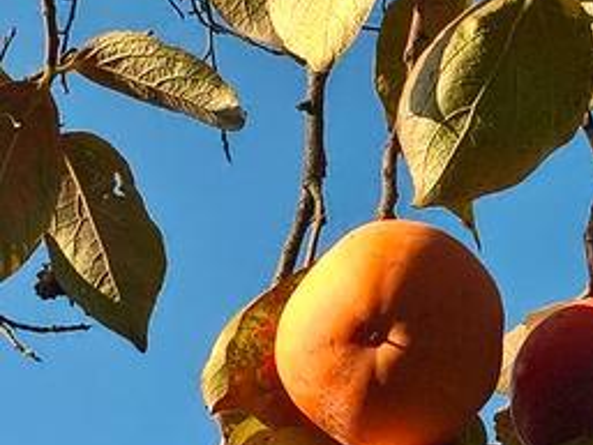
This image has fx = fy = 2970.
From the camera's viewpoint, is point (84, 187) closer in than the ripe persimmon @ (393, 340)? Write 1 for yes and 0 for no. 0
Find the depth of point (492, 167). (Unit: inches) 37.7
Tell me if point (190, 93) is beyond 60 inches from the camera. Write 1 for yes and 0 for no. 0
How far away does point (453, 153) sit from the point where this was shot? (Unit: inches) 37.5
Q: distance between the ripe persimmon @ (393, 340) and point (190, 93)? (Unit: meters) 0.203
